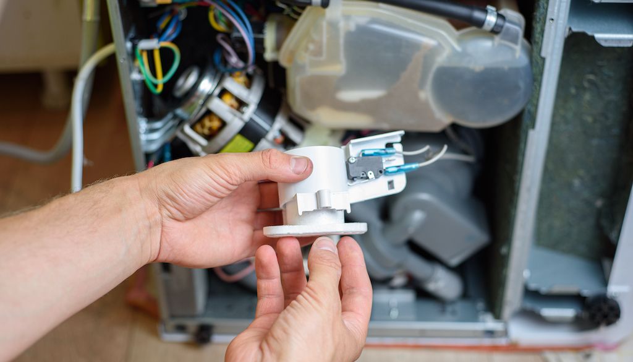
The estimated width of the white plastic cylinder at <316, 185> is 0.05 meters.
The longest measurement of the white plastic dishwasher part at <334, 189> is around 0.12 meters.
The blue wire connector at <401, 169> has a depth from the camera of 0.72 meters.
